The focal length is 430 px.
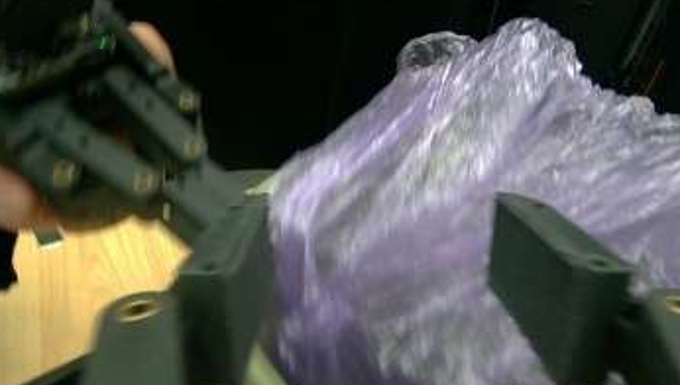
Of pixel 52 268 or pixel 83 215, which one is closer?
pixel 83 215

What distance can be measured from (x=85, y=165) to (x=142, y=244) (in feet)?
1.127

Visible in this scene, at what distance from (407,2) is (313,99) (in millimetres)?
450

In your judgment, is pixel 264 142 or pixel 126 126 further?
pixel 264 142

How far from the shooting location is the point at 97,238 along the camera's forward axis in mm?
444

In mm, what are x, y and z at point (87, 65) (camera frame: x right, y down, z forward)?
(-90, -45, 152)

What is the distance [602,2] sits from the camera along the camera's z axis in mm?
1283

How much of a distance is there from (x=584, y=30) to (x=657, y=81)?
0.628 m

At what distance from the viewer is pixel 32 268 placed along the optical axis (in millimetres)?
400

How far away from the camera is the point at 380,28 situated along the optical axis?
4.718 ft

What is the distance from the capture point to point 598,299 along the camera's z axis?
0.066 metres

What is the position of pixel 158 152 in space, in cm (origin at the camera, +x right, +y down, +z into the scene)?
(-6.6, -1.5, 15.6)

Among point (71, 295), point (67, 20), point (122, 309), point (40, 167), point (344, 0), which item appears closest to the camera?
point (122, 309)

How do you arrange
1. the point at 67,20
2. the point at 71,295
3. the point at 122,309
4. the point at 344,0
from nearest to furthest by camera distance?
1. the point at 122,309
2. the point at 67,20
3. the point at 71,295
4. the point at 344,0

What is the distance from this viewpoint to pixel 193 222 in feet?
0.437

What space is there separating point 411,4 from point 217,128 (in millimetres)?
776

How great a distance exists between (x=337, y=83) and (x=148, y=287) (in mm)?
1213

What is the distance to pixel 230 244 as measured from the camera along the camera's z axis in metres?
0.081

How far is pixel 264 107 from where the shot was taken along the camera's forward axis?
1460mm

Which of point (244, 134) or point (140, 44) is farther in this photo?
point (244, 134)

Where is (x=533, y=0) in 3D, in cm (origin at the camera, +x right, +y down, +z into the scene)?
(65.3, -64.7, 142.5)

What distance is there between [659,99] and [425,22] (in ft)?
3.433

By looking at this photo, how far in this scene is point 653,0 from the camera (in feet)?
5.206
